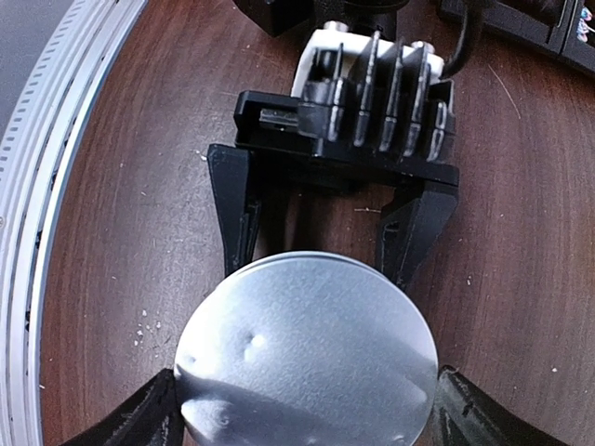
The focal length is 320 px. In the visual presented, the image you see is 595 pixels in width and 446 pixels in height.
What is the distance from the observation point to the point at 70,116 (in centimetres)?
22.5

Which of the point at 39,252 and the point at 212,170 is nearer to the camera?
the point at 212,170

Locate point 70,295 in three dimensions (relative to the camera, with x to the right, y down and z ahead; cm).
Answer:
(-18.1, 5.9, 19.6)

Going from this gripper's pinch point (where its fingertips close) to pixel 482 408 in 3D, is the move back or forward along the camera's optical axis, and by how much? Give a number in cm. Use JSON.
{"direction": "back", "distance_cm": 3.1}

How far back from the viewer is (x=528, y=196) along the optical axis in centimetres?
19.5

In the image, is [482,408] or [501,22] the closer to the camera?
[482,408]

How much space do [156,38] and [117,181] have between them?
0.141 meters

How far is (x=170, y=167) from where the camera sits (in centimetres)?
21.0

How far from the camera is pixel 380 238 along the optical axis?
0.177 m

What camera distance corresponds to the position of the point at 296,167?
0.559 feet

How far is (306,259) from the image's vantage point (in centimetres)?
9.5

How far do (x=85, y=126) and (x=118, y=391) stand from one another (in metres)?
0.219

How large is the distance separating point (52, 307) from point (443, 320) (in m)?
0.295

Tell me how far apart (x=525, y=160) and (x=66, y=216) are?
369 mm

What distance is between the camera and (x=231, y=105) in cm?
21.7

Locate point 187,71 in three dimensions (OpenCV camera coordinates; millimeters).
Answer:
(-93, -122, 226)

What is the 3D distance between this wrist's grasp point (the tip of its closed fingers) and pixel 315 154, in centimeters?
9.5

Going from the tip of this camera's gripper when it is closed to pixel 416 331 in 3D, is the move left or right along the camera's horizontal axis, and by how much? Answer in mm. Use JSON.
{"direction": "right", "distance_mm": 34}

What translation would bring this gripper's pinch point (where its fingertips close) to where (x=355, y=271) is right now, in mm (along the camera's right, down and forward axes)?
(14, -39, 1)

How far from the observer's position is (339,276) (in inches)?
3.67

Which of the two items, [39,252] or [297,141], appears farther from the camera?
[39,252]

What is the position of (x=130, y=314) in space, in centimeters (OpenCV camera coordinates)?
(-12.0, 6.5, 19.2)

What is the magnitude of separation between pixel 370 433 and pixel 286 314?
0.048 m

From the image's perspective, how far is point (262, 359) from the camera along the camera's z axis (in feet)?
0.286

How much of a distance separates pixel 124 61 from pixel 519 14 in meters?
0.351

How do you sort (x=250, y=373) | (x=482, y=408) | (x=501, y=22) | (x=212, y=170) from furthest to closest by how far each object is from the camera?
(x=501, y=22)
(x=212, y=170)
(x=250, y=373)
(x=482, y=408)

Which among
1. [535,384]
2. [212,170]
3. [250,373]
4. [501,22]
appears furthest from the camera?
[501,22]
